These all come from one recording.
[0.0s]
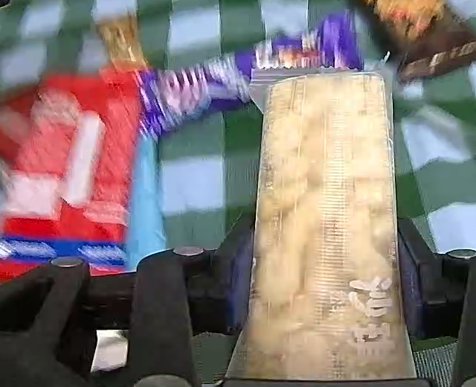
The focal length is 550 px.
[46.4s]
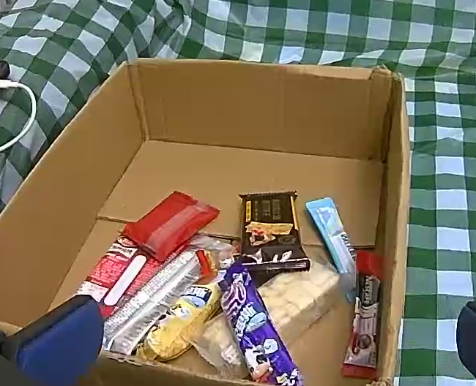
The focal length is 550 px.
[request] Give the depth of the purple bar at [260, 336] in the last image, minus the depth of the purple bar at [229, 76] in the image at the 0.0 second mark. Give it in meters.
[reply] 0.061 m.
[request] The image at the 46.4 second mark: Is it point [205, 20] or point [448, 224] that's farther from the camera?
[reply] Point [205, 20].
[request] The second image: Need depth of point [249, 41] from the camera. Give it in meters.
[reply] Around 0.788 m.
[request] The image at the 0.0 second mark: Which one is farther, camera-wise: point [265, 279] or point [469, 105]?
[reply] Point [469, 105].
